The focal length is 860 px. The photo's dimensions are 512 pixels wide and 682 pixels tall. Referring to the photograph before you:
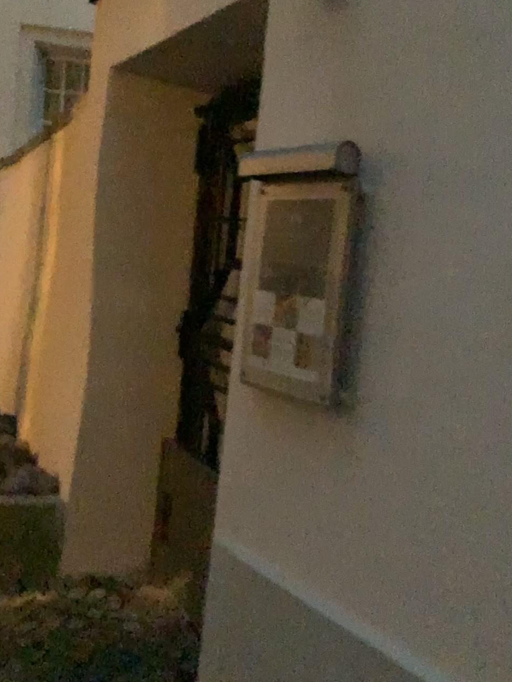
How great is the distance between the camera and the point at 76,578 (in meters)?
3.63

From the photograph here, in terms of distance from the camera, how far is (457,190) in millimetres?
1649

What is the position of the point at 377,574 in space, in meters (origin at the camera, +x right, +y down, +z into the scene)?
(0.25, 0.48, 1.78)

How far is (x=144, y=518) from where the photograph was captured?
12.1 feet

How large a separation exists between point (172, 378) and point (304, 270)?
1.82 m

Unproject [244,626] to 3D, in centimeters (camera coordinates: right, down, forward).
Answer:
(-3, 70, 217)

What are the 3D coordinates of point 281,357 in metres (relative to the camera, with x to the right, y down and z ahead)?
(0.06, 0.04, 2.03)

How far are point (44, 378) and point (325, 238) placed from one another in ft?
8.88

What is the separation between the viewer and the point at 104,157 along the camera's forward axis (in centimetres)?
348

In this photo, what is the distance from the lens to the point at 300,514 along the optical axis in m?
2.02

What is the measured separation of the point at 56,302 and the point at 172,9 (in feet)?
6.03

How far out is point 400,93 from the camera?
1789 millimetres

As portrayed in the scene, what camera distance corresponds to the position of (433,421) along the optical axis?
1.67m

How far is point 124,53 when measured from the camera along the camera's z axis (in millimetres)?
3280

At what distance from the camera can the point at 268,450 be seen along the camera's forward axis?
214cm

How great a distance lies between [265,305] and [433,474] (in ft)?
2.12

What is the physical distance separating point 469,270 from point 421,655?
734 mm
